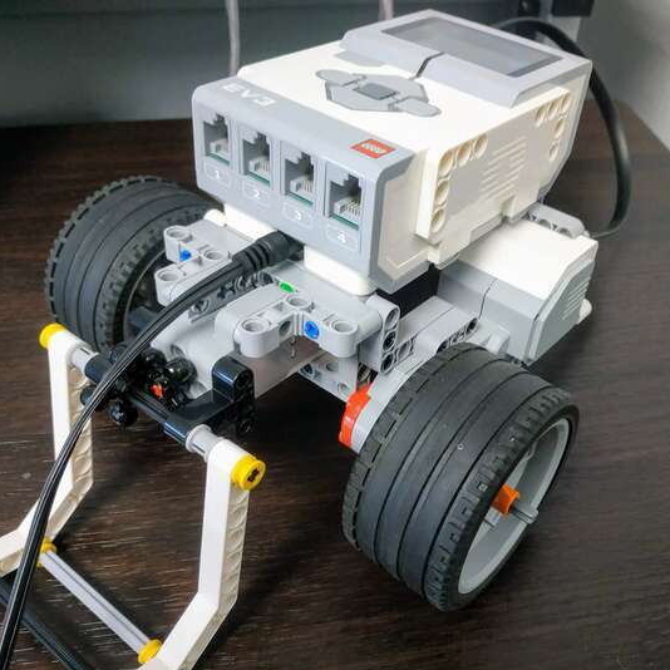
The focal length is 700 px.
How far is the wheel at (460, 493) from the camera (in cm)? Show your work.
Edge pixels: (530, 370), (395, 579)
Real size ≈ 7.1 cm
Size in pixels = √((530 - 395)² + (579 - 370)²) = 249 px
Distance from the camera = focal length · real size / size in pixels = 700 · 7.1 / 249 = 20.0 cm
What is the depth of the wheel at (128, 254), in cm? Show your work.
Edge pixels: (161, 178), (80, 339)
Real size ≈ 6.6 cm
Size in pixels = √((161 - 80)² + (339 - 178)²) = 180 px
Distance from the camera = focal length · real size / size in pixels = 700 · 6.6 / 180 = 25.7 cm
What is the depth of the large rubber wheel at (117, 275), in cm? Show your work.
Edge pixels: (158, 177), (77, 337)
Real size ≈ 6.6 cm
Size in pixels = √((158 - 77)² + (337 - 177)²) = 179 px
Distance from the camera = focal length · real size / size in pixels = 700 · 6.6 / 179 = 25.8 cm
